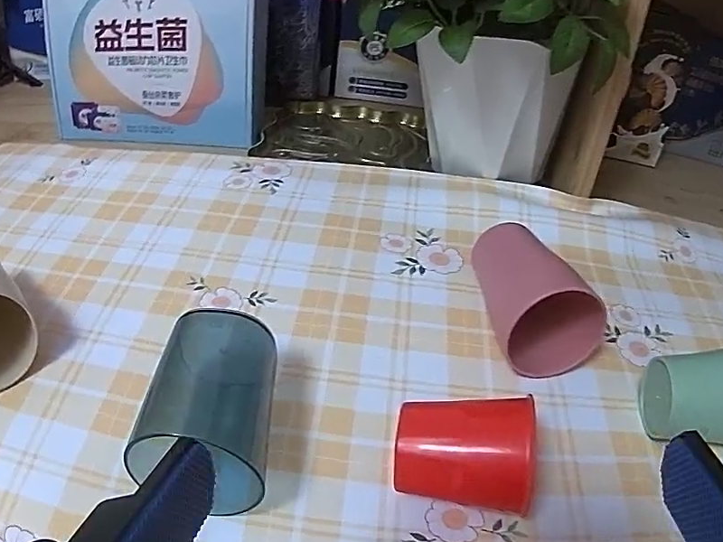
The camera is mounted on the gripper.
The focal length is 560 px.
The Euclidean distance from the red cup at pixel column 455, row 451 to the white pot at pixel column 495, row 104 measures 34.3cm.
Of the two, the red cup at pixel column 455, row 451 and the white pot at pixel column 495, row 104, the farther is the white pot.
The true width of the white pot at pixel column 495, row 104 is 13.5cm.
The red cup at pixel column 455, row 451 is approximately 6.6cm in width.
